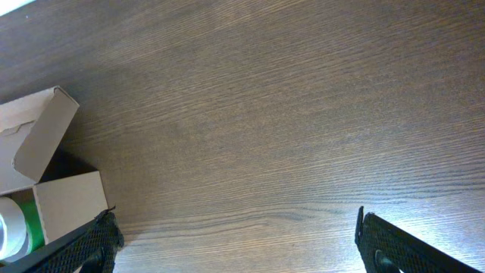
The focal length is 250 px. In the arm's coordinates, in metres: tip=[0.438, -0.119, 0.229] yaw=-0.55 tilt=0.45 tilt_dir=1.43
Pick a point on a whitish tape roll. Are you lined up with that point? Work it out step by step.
Whitish tape roll: at (14, 227)
Where the gripper would land: (275, 158)
Offset right in the image ≈ -0.357 m
Offset up in the image ≈ -0.098 m
Image right, in the arm's axes = (cos(yaw), sin(yaw)) = (cos(-0.55), sin(-0.55)) = (0.853, -0.523)
Image up, in the arm's axes = (-sin(yaw), cos(yaw)) = (0.523, 0.853)
Move = offset right * image right + offset up * image up = -0.357 * (0.853, -0.523) + (-0.098) * (0.523, 0.853) = (-0.356, 0.103) m
New position = tip + move = (0.438, -0.119) + (-0.356, 0.103) = (0.082, -0.016) m
Distance to move = sqrt((-0.356)^2 + 0.103^2) = 0.371 m
Lined up (within 0.02 m)? 0.371 >= 0.02, so no
